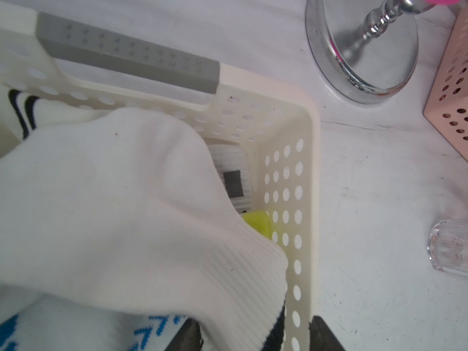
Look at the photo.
Quick one: lateral offset from the jaws to the white sock at (101, 209)? A rough figure will do.
6 cm to the left.
Sideways distance, fingertips to the white basket at (309, 131)? A rough figure will do.
4 cm to the right.
Forward gap along the gripper's axis between gripper tips and the white sock at (101, 209)? A rough figure will do.
2 cm.
What is the projected distance from the fingertips to the white basket at (309, 131) along the approach direction? A rough figure will do.
8 cm.
